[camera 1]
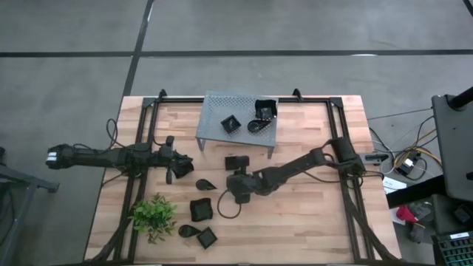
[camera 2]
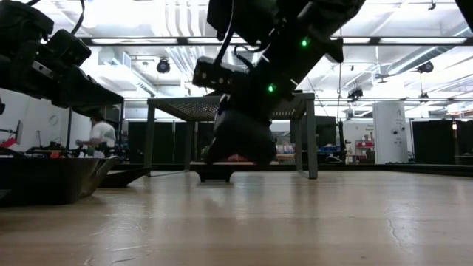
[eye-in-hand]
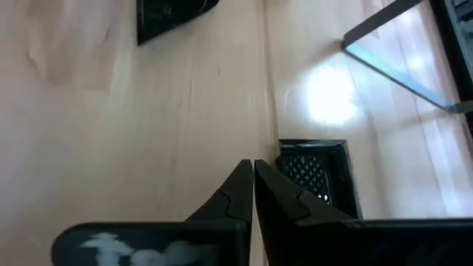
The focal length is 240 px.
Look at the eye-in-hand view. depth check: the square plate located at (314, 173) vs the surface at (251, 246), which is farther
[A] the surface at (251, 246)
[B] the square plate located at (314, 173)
B
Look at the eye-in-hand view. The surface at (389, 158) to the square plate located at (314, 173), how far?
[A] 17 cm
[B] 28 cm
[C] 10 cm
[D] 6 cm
C
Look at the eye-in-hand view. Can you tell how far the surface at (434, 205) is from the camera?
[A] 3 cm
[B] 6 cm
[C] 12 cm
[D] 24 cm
D
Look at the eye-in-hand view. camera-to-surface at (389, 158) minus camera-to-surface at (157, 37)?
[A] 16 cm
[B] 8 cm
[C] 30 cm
B
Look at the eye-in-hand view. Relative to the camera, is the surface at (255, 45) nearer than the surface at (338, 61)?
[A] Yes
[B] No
A
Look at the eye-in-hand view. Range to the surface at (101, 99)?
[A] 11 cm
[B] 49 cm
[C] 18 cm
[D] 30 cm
A
